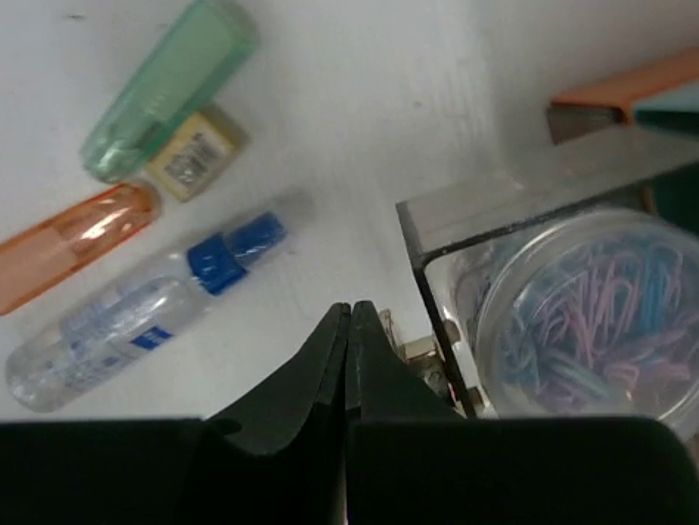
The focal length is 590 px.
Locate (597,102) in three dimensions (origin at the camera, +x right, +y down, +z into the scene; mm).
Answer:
(80, -52, 182)

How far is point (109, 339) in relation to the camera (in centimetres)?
23.8

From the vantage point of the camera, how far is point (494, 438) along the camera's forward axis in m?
0.033

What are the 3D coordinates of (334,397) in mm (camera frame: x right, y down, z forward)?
(-2, 20, 88)

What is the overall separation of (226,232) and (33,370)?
0.097 meters

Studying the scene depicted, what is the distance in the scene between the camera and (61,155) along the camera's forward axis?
0.805ft

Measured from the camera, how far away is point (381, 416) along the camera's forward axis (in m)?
0.078

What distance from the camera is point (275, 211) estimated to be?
252 mm

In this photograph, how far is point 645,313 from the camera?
0.124 m

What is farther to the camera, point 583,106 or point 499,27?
point 499,27

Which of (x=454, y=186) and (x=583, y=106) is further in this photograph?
(x=454, y=186)

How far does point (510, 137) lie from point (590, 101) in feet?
0.178

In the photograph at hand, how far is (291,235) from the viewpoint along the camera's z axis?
255mm

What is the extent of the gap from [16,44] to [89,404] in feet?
0.525

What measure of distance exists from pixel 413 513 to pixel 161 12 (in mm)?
241

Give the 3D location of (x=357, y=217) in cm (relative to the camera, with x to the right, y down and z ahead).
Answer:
(0.4, -2.0, 25.3)

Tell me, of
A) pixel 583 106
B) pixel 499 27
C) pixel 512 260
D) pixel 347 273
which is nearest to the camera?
pixel 512 260

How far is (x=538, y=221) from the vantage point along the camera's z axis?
119 mm

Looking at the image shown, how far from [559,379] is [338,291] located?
145 mm

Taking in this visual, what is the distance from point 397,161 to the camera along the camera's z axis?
0.246 meters

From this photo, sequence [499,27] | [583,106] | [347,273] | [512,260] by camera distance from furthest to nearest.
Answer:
[347,273] → [499,27] → [583,106] → [512,260]
